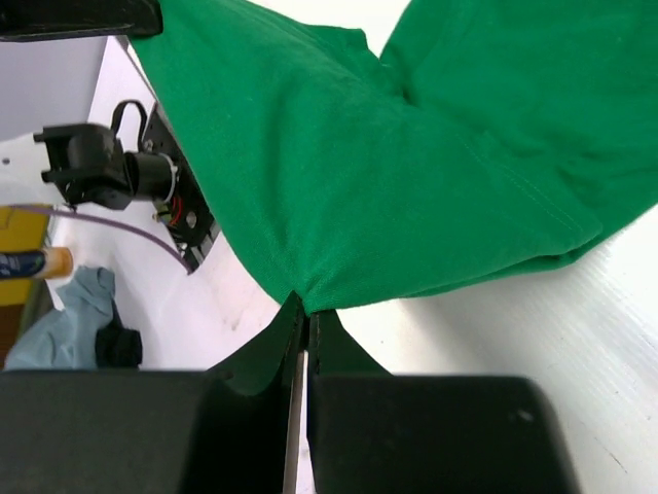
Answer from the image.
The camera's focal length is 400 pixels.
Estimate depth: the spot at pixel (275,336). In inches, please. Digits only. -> 3.8
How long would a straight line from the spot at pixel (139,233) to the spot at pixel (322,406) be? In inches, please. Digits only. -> 25.9
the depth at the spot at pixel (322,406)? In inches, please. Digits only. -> 1.3
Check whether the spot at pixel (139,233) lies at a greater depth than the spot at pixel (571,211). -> yes
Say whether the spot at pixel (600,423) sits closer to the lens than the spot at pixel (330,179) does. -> no
